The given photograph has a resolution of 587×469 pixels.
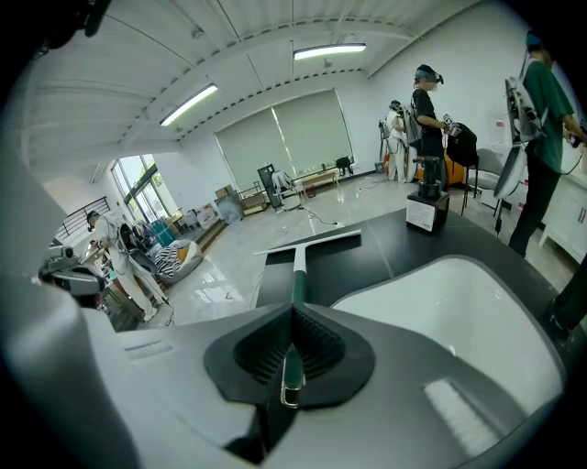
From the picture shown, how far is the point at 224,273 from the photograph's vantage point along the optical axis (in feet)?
6.001

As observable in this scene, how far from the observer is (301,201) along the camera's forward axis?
3.393 m

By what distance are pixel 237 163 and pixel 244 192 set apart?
91.6 cm

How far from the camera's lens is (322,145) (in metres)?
3.487

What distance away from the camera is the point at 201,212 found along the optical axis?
3.652 metres

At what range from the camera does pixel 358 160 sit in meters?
3.555

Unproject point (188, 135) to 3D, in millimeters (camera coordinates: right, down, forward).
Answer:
(-3131, -3027, 3049)

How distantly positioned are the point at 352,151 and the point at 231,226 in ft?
13.463

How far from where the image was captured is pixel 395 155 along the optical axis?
2.169 meters

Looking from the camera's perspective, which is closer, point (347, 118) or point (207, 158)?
point (347, 118)

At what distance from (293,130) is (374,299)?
14.161ft

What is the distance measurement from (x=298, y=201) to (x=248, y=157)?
2.130 meters

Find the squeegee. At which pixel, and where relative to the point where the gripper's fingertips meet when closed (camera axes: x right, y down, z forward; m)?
(298, 267), offset (0.018, 0.001, 0.122)

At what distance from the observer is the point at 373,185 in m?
2.745

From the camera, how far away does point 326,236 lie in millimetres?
312

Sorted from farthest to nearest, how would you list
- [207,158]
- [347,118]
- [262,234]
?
[207,158] > [347,118] > [262,234]

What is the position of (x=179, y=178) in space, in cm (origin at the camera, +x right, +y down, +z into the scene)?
(-376.8, -190.4, 367.7)

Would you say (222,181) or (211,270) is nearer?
(211,270)
